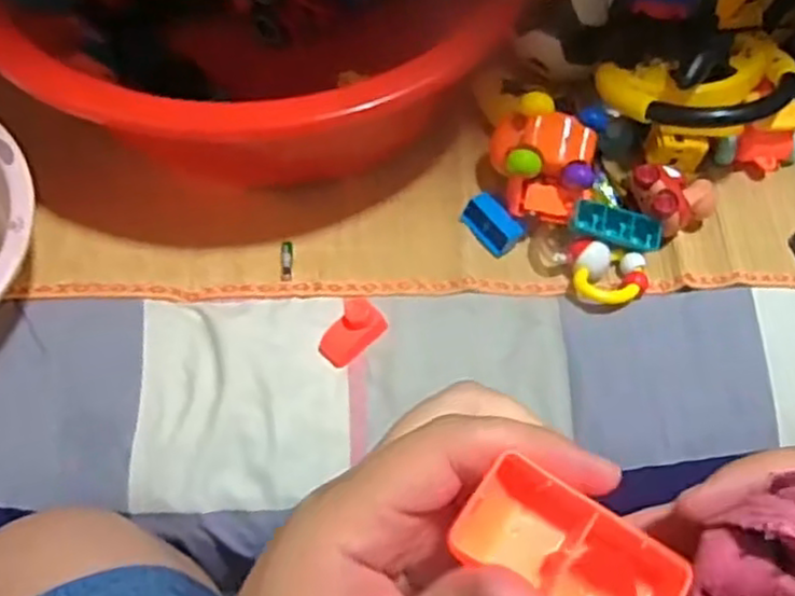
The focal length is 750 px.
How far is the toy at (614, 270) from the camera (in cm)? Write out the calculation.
Edge pixels: (569, 279), (649, 279)
Actual size ≈ 7.5 cm
Size in the image = 649 − 569 = 80 px
Distance = focal length × actual size ÷ size in the image = 750 × 7.5 ÷ 80 = 70.3 cm
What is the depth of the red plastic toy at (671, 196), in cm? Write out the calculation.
Edge pixels: (629, 191), (715, 192)
Actual size ≈ 8.4 cm
Size in the image = √((715 − 629)² + (192 − 191)²) = 86 px
Distance = focal length × actual size ÷ size in the image = 750 × 8.4 ÷ 86 = 73.3 cm
